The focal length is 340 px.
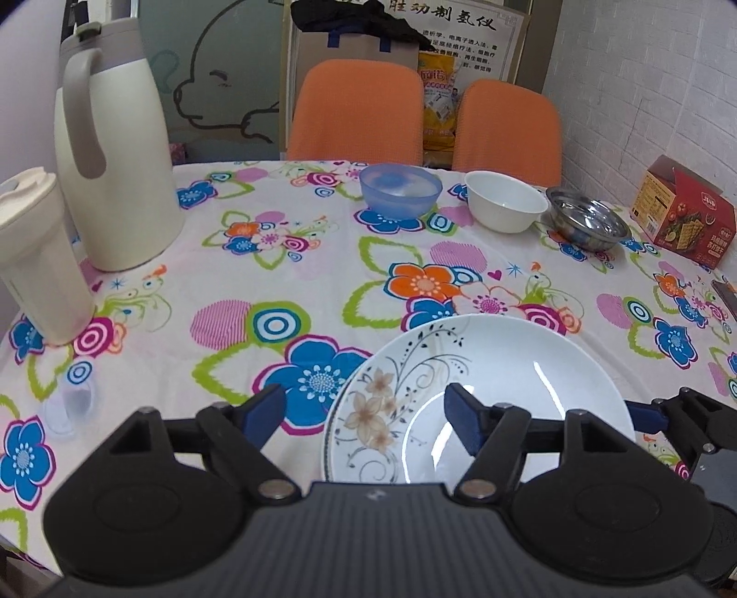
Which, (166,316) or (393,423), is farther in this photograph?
(166,316)

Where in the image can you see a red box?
[682, 216]

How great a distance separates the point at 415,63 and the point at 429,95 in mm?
159

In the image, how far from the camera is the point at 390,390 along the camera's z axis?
0.207 m

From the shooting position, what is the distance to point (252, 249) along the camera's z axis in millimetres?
339

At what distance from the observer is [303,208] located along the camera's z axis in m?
0.409

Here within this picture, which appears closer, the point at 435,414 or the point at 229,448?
the point at 229,448

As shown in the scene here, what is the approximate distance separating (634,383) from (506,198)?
31.1 cm

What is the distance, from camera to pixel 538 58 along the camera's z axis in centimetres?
108.1

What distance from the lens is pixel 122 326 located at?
24.3 cm

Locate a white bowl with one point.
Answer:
(505, 200)

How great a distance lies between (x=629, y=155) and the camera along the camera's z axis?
2.513 feet

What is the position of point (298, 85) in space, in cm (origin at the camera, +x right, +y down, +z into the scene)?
(-30.0, -80.2, 103.6)

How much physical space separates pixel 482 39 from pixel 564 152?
579 mm

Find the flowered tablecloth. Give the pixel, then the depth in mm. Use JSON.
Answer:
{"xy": [286, 276], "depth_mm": 315}

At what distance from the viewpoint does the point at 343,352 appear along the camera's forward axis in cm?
26.0

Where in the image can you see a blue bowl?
(400, 191)

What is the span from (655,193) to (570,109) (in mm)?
779

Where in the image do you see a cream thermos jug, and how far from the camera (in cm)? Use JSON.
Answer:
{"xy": [115, 152], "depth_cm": 21.5}

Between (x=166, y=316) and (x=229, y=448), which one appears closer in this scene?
(x=229, y=448)

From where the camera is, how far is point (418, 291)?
0.320 metres

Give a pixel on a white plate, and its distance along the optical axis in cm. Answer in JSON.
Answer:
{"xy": [507, 368], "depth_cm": 22.1}

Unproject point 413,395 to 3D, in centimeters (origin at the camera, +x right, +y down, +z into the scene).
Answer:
(2.1, 5.7, 21.4)
